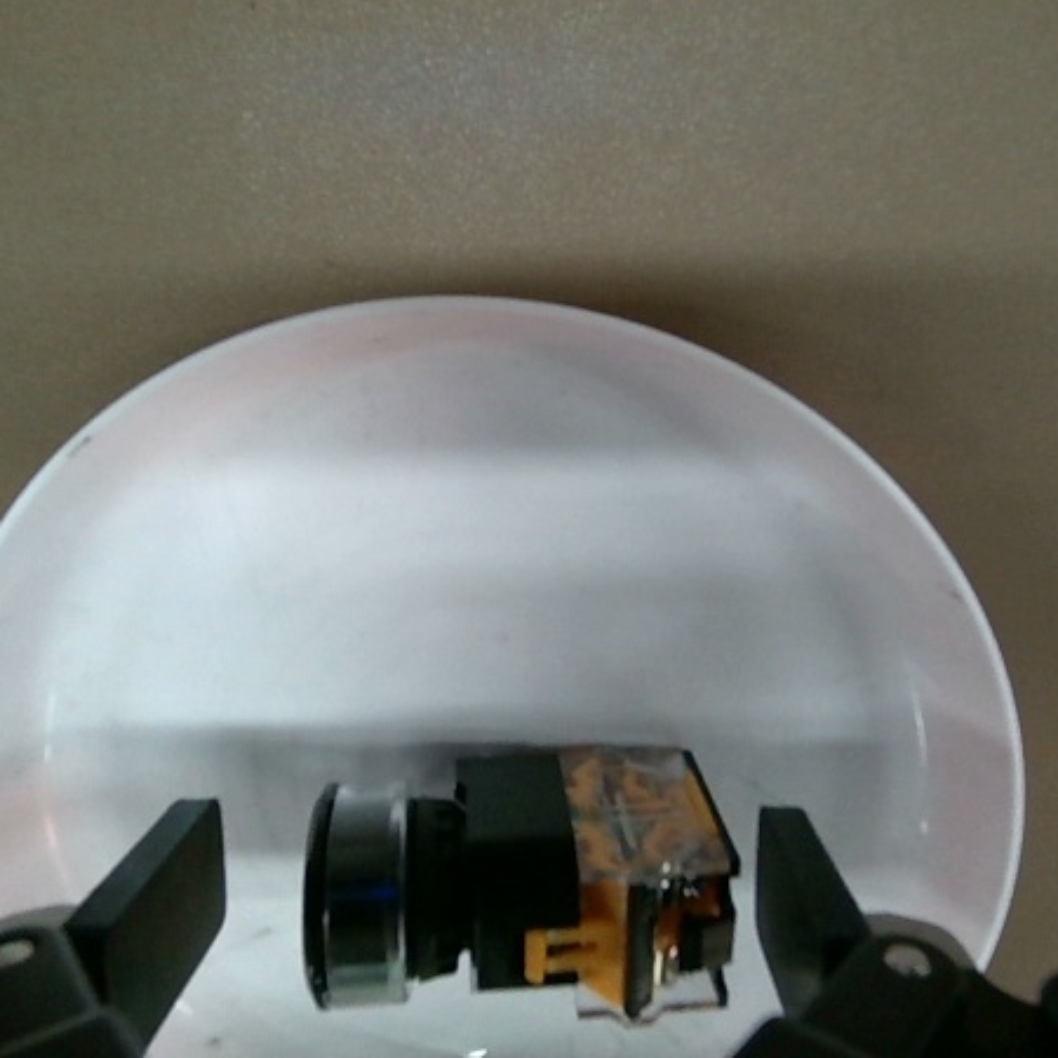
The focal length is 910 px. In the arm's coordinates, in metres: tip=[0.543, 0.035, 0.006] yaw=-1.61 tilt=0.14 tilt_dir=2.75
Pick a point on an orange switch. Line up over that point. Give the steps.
Orange switch: at (560, 889)
Spot straight below the gripper: (498, 828)
Offset right in the picture ≈ 0.012 m
Offset up in the picture ≈ 0.005 m (measured in the arm's xy plane; from this camera angle, the point appears below the landing spot)
Picture right, in the arm's axes = (cos(yaw), sin(yaw)) = (cos(-1.61), sin(-1.61)) = (-0.039, -0.999)
Picture up, in the arm's axes = (-sin(yaw), cos(yaw)) = (0.999, -0.039)
Move = offset right × picture right + offset up × picture up = 0.012 × (-0.039, -0.999) + 0.005 × (0.999, -0.039) = (0.005, -0.012) m
Target = tip + move = (0.543, 0.035) + (0.005, -0.012) = (0.548, 0.023) m
Length of the move = √(0.005² + (-0.012)²) = 0.013 m
Lined up already (within 0.02 m)? 0.013 < 0.02, so yes
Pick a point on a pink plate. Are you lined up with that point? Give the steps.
Pink plate: at (483, 520)
Spot straight below the gripper: (498, 828)
Offset right in the picture ≈ -0.002 m
Offset up in the picture ≈ 0.055 m
Picture right, in the arm's axes = (cos(yaw), sin(yaw)) = (cos(-1.61), sin(-1.61)) = (-0.039, -0.999)
Picture up, in the arm's axes = (-sin(yaw), cos(yaw)) = (0.999, -0.039)
Move = offset right × picture right + offset up × picture up = -0.002 × (-0.039, -0.999) + 0.055 × (0.999, -0.039) = (0.055, 0.000) m
Target = tip + move = (0.543, 0.035) + (0.055, 0.000) = (0.598, 0.035) m
Length of the move = √(0.055² + 0.000²) = 0.055 m
Lined up (within 0.02 m)? 0.055 ≥ 0.02, so no
